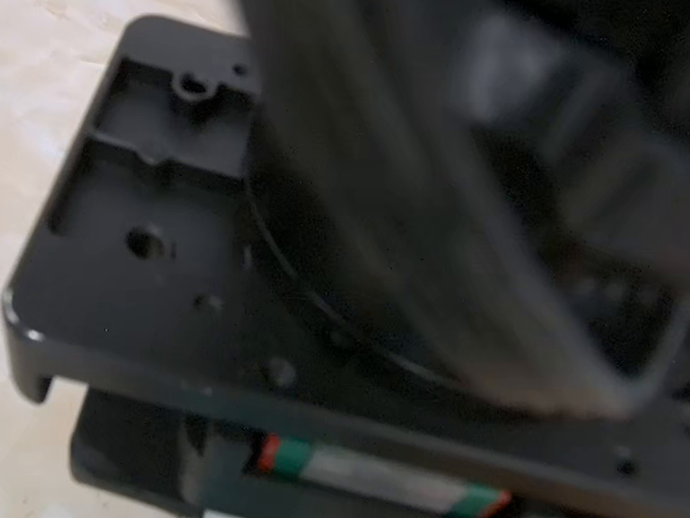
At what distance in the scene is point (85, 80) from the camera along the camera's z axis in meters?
0.244

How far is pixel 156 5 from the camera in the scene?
11.52 inches

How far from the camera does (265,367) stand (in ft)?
0.223

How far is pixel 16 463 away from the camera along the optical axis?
14.2 cm

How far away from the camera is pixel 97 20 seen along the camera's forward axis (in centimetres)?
27.1

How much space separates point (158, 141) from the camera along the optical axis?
8.6cm
